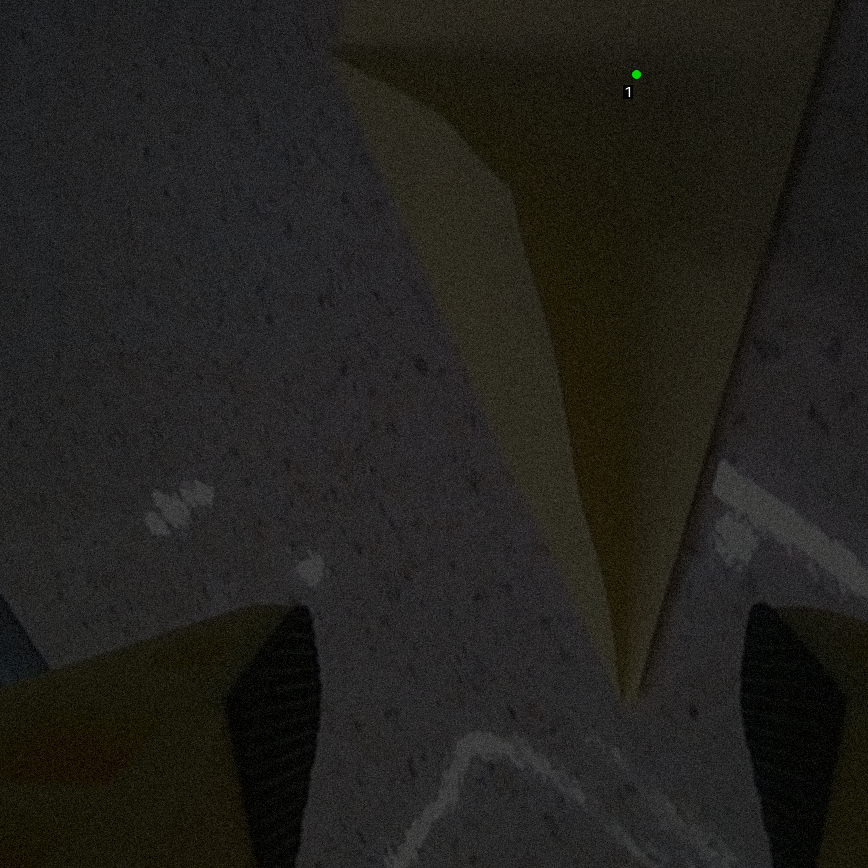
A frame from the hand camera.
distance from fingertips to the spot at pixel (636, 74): 0.087 m
